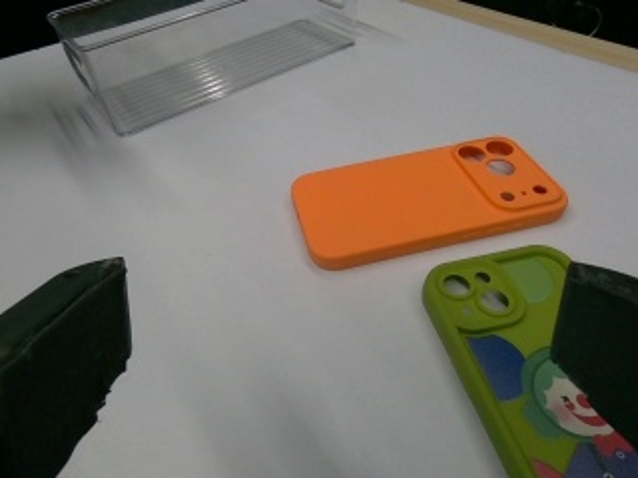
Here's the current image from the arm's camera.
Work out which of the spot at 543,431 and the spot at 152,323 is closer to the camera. The spot at 543,431
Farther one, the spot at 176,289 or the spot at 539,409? The spot at 176,289
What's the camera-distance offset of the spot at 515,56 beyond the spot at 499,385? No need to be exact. 22 centimeters
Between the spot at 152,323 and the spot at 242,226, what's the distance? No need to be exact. 8 centimeters
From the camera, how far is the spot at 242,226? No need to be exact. 27 centimeters
